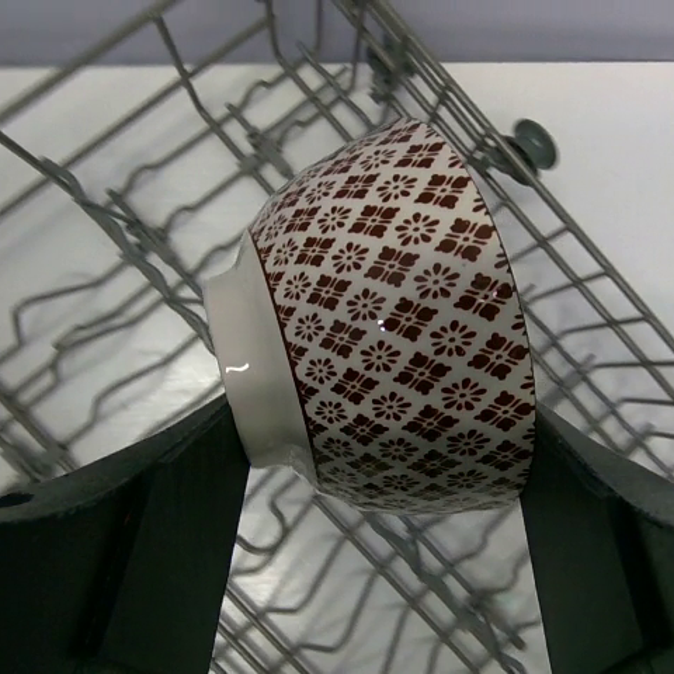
Input: Could a parallel gripper set to 20 centimeters close around the patterned bowl? Yes or no?
Output: Yes
Input: I'd like to know which is nearer the camera: the dish rack or the patterned bowl.
Output: The patterned bowl
